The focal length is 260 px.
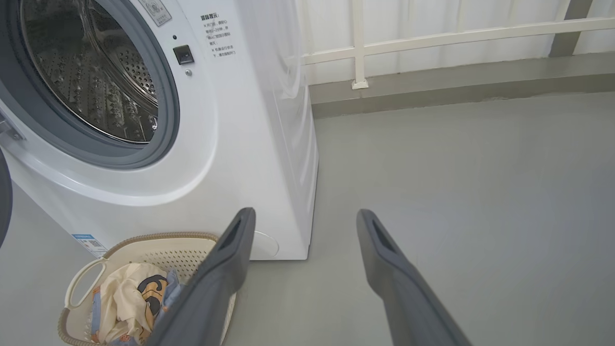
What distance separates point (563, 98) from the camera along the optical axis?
36.42 inches

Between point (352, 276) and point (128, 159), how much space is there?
18.75 inches

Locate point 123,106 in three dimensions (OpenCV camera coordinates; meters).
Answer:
(-0.392, -0.141, 0.533)

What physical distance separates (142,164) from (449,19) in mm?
1128

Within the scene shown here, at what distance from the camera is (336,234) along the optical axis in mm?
621

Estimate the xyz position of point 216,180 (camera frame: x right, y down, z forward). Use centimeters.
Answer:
(-15.2, 1.3, 42.9)

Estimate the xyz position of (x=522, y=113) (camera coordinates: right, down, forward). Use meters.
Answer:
(0.732, -0.203, 0.898)

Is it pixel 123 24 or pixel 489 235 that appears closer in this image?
pixel 123 24

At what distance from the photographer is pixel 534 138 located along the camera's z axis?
0.78 metres

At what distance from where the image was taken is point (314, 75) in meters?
1.17

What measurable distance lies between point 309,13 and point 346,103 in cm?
37.1

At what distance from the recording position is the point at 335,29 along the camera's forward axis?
1.03m

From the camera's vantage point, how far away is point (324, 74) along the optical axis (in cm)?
116.0

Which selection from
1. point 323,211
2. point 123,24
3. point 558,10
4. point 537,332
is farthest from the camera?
point 558,10

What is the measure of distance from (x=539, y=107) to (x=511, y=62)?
0.980ft

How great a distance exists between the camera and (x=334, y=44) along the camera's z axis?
1.07 meters

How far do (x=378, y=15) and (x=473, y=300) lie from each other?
993 millimetres

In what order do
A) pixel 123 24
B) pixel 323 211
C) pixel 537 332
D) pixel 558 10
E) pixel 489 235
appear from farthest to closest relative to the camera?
pixel 558 10
pixel 323 211
pixel 489 235
pixel 537 332
pixel 123 24

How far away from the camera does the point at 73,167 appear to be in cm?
46.4

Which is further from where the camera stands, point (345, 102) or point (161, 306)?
point (345, 102)

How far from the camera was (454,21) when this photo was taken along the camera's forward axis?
3.224 ft

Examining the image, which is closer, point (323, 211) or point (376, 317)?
point (376, 317)

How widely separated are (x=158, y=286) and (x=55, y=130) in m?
0.34
